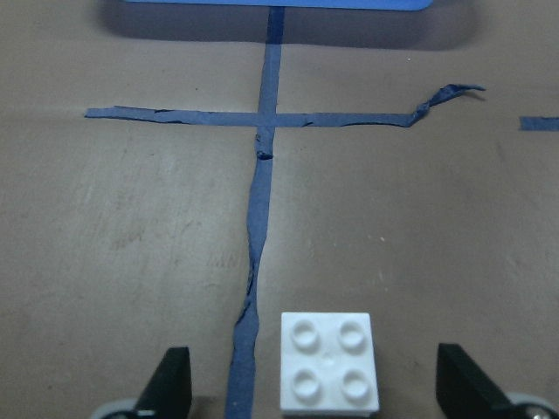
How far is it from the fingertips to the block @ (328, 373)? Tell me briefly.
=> The gap between the jaw tips and the block @ (328, 373) is about 2.8 cm.
